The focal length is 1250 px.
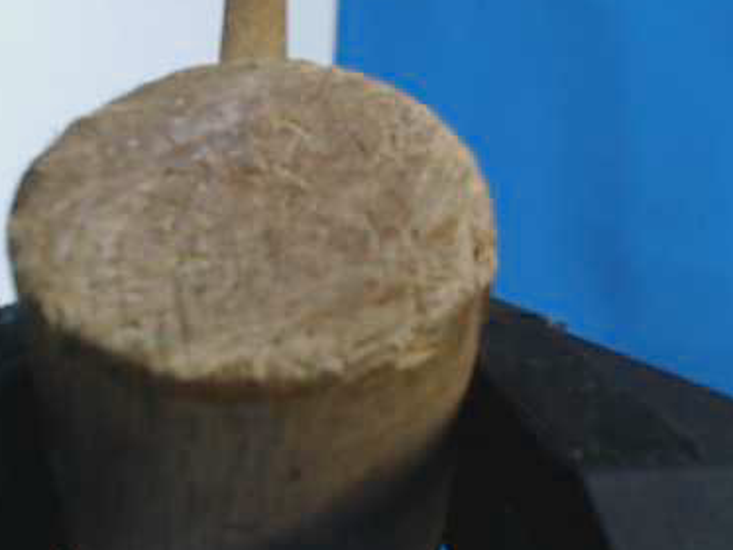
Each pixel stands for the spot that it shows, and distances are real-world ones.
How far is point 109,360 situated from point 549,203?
0.393m

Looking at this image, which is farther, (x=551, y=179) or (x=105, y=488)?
(x=551, y=179)

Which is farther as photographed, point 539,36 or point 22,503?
point 539,36

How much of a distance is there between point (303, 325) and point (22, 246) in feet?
0.081

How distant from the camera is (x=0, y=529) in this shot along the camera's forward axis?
0.419 ft

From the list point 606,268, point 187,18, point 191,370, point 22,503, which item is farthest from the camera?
point 187,18

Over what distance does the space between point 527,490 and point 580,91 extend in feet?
1.398

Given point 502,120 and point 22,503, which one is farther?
point 502,120

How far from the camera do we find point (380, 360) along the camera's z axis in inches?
3.64

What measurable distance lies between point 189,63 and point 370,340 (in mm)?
408

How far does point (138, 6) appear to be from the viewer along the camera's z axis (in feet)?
1.646

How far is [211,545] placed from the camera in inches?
4.04

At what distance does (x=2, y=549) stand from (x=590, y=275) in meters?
0.347

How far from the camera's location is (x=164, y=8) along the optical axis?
50.3 cm

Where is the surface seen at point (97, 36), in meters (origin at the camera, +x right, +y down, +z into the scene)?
(-0.106, -0.094, 0.486)

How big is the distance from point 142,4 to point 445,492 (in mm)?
418

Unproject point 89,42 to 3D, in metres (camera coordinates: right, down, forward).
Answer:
(-0.108, -0.092, 0.483)

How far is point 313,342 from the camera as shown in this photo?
92mm

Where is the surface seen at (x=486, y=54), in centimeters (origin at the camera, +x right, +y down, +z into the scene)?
(4.9, -9.2, 52.3)

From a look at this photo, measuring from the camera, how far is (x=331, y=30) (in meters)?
0.512

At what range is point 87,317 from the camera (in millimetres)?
94

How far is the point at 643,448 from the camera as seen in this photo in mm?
100

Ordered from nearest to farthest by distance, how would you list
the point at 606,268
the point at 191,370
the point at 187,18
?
the point at 191,370 → the point at 606,268 → the point at 187,18
